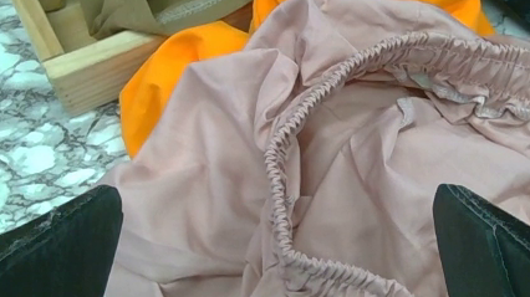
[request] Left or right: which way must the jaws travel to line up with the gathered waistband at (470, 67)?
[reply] right
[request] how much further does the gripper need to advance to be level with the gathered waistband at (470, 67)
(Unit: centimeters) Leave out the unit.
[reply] 12.8
